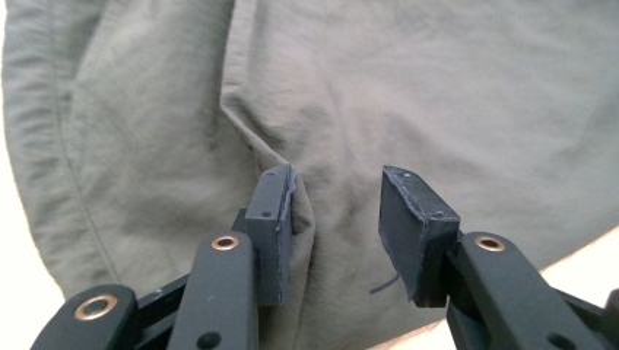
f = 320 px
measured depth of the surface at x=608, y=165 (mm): 176
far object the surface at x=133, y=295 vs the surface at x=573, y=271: surface at x=573, y=271
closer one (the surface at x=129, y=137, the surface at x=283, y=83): surface at x=129, y=137
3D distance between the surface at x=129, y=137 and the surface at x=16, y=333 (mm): 77
